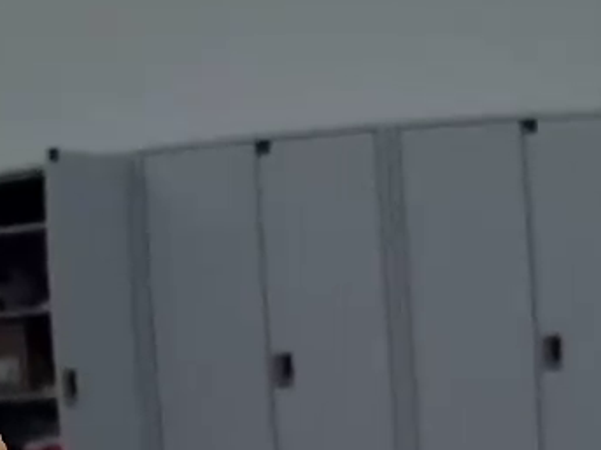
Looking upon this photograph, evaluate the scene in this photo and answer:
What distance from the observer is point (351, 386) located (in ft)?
11.438

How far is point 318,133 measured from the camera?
11.723ft

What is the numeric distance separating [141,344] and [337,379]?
76.5 cm

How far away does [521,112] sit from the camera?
3.686 metres

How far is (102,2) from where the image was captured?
13.084 ft

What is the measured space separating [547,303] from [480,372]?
344 mm

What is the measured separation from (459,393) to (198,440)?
3.278 feet

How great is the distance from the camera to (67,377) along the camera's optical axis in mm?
3311

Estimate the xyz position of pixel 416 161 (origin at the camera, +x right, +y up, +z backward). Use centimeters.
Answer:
(41.7, 23.0, -349.2)

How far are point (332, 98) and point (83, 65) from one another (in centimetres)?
109.7

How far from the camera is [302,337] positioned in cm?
352.8

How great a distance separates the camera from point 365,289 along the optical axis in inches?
137.63

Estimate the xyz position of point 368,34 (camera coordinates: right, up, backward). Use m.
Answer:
(0.262, 0.766, -3.786)

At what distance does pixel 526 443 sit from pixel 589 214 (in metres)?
0.864

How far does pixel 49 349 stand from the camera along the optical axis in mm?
3901

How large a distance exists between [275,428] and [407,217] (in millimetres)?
913

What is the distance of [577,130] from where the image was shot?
133.58 inches

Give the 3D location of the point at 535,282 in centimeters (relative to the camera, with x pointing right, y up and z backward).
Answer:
(83.8, -20.3, -338.5)
